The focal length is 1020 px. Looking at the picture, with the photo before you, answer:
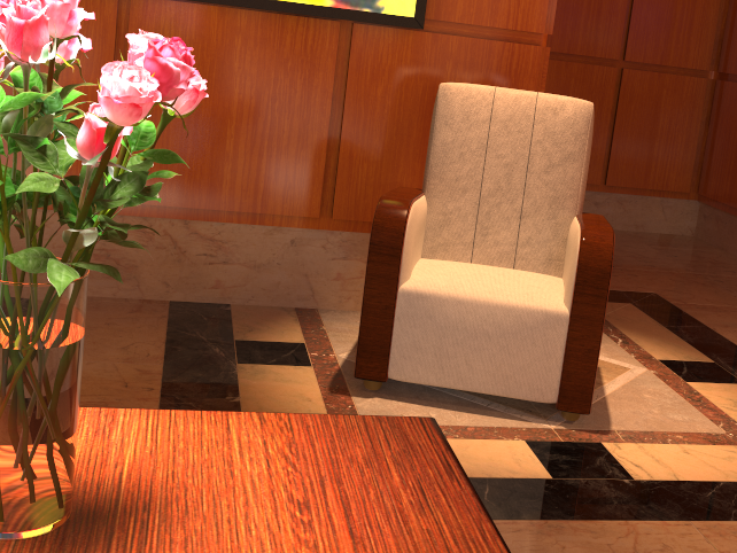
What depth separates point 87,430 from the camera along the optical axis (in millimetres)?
1444

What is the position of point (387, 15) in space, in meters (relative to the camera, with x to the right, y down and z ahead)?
(0.07, -0.96, 3.69)

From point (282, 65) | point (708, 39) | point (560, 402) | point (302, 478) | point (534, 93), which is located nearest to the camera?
point (302, 478)

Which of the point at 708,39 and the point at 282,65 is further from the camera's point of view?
the point at 708,39

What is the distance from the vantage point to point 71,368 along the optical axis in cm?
114

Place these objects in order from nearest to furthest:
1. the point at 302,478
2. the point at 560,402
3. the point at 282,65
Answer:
the point at 302,478 < the point at 560,402 < the point at 282,65

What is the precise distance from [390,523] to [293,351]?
7.45 feet

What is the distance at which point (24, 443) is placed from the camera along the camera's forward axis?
1.12 m

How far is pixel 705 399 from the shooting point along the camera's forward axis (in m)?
3.47

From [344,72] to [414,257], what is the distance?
0.89m

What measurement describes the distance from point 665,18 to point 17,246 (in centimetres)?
421

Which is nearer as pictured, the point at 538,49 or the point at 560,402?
the point at 560,402

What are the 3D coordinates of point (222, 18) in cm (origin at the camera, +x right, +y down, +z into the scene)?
(-53, -94, 367)

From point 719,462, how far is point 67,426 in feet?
7.46

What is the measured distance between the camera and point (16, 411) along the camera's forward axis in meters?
1.11

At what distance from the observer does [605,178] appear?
6.44 metres

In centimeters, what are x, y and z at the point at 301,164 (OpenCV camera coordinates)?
(-25, -42, 386)

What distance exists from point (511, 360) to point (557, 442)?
0.28 m

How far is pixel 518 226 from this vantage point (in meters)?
3.41

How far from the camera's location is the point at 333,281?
403 cm

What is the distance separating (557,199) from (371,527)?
90.4 inches

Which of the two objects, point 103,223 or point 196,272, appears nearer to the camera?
point 103,223

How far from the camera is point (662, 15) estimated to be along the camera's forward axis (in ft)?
20.3
